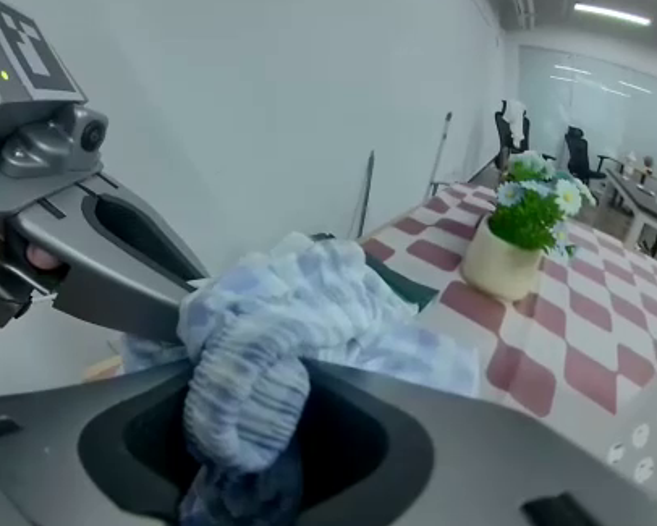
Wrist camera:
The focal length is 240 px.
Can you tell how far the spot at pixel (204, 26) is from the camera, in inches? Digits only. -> 14.4
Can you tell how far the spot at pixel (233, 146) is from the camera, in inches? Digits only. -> 22.8
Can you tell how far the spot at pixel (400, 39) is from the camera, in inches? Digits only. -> 36.4
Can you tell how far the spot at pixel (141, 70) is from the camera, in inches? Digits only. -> 12.6
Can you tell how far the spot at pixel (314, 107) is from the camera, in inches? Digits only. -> 28.7
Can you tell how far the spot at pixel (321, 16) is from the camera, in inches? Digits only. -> 22.8
